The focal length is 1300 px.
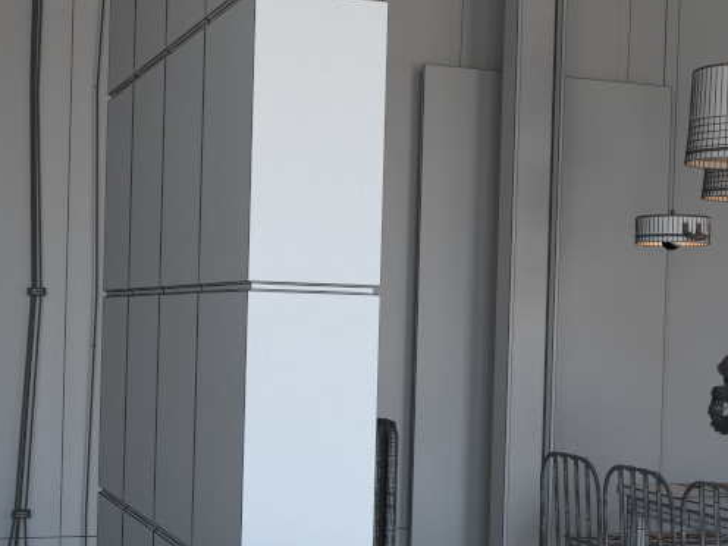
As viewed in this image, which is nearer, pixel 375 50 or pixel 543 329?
pixel 375 50

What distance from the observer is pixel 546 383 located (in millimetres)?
7285

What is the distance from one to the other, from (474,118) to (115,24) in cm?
288

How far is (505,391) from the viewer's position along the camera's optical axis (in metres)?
7.15

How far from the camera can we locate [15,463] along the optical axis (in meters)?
6.78

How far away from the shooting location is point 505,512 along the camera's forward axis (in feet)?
23.3

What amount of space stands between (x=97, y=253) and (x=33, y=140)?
0.69 metres

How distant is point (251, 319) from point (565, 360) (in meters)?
4.62

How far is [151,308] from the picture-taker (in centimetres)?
456

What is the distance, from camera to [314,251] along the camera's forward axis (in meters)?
3.60

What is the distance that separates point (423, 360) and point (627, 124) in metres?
1.94

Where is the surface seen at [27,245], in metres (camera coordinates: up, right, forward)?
(0.15, -1.79, 6.83)

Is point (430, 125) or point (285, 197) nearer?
point (285, 197)

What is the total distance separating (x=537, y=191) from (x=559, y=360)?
113cm

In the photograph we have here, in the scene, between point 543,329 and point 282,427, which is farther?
point 543,329

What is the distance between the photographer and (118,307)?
5.10 meters

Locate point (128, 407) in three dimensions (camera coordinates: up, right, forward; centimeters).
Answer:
(-51, -89, 487)

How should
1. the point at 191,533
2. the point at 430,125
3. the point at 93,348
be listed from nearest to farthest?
the point at 191,533 < the point at 93,348 < the point at 430,125

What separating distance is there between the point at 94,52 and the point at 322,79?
12.1 feet

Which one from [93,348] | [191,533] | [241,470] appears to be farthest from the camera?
[93,348]

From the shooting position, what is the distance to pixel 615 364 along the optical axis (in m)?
8.00

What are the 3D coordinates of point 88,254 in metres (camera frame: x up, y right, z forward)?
(0.10, -1.49, 6.96)

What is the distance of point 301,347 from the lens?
357cm
